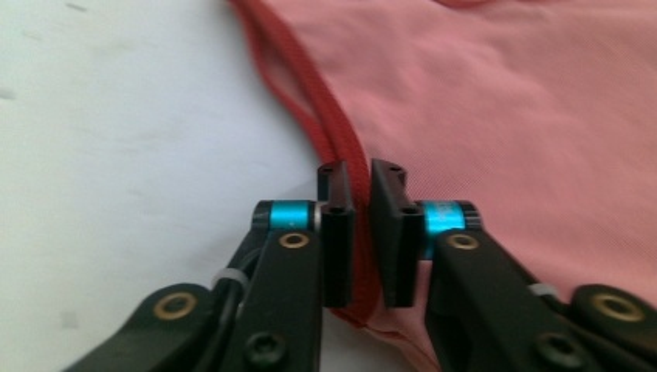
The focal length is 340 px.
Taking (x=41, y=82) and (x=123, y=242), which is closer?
(x=123, y=242)

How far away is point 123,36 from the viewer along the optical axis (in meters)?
0.149

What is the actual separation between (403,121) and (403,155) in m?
0.015

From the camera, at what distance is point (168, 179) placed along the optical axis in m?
0.119

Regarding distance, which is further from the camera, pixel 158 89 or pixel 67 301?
pixel 158 89

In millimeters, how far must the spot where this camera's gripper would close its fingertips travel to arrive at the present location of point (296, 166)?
27

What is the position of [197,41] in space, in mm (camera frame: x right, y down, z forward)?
(-57, -64, 148)

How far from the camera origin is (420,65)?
0.452ft

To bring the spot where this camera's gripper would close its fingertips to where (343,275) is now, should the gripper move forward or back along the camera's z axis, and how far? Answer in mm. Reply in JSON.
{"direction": "back", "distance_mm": 32}

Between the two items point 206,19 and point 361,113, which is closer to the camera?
point 361,113

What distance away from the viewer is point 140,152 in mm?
124

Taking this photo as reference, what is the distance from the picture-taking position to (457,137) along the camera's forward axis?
11.9 cm

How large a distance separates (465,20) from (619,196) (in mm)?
98

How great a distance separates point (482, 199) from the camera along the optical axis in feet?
0.351

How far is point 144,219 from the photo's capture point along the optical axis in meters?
0.113

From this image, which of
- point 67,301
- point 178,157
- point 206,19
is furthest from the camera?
point 206,19

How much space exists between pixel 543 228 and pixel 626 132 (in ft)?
0.200

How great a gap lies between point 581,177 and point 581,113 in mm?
34

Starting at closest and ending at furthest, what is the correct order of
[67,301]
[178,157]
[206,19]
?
[67,301] → [178,157] → [206,19]

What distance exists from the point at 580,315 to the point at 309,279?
0.152ft

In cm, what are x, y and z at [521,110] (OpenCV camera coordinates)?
(7.5, -2.8, 12.8)

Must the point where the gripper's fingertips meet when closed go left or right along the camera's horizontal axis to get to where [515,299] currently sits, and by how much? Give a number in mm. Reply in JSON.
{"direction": "right", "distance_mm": 21}

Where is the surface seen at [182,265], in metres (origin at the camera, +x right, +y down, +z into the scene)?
(-0.046, 0.026, 0.107)

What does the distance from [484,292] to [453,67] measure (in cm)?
10.9

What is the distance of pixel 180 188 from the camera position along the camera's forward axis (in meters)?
0.118

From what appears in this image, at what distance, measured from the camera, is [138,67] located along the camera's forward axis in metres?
0.142

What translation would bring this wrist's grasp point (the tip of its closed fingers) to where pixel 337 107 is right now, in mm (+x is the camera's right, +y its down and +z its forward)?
(-7, -34, 5)
